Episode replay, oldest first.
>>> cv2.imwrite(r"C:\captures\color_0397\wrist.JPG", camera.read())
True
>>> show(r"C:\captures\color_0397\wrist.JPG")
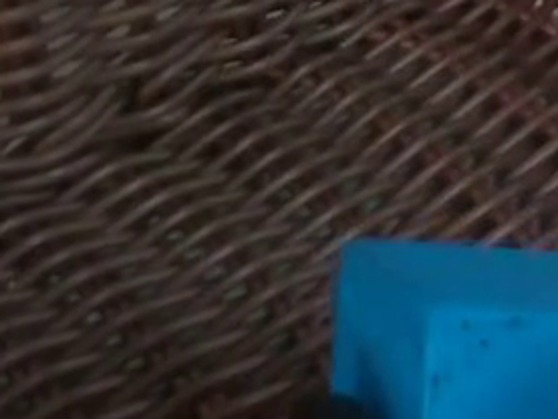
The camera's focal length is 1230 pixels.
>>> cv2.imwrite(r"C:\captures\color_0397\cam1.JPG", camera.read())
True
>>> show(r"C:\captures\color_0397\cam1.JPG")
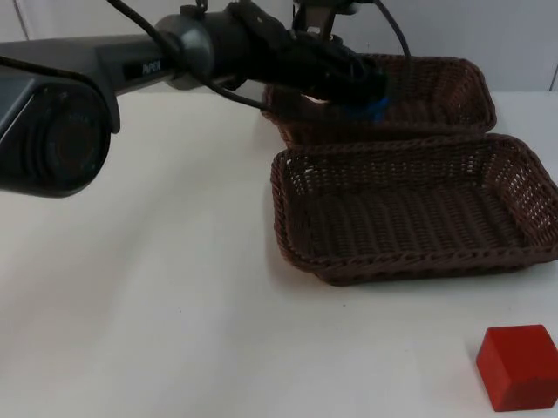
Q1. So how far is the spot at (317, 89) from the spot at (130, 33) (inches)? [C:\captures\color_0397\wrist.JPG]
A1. about 1.8in

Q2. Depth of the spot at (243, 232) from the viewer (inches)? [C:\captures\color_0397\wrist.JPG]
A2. about 8.6in

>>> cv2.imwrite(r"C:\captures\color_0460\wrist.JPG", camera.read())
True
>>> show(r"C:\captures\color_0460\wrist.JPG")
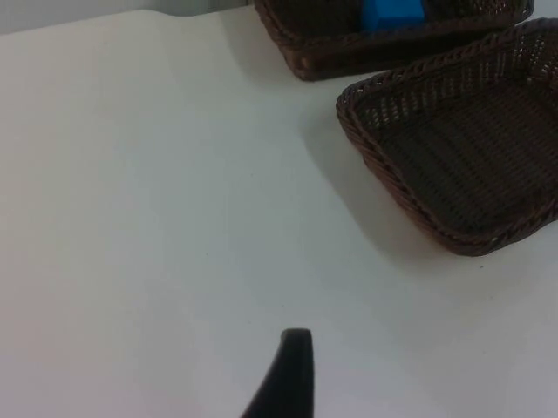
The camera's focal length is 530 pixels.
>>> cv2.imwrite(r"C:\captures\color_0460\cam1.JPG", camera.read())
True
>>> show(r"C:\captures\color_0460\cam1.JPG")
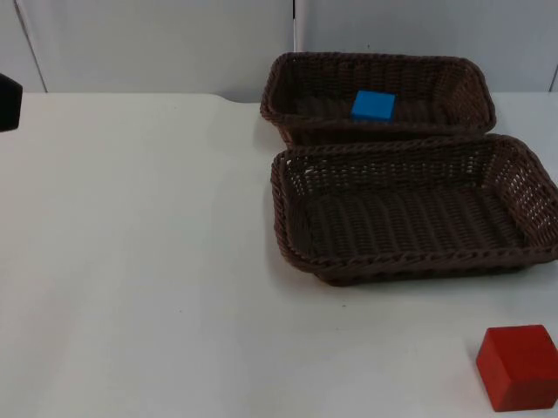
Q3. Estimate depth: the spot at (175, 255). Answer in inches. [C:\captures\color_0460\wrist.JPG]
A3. about 17.8in

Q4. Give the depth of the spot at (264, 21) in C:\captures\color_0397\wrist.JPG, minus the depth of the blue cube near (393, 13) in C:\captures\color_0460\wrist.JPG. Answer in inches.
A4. -12.3in

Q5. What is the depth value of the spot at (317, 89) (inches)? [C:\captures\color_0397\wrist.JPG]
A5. about 9.5in

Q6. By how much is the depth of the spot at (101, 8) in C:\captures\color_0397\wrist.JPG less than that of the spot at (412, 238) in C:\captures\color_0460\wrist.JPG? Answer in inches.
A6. 10.9in

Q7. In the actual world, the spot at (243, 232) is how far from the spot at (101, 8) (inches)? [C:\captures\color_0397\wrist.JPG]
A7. about 1.8in

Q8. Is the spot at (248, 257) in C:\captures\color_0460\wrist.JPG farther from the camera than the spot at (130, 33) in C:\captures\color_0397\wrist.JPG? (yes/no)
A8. yes

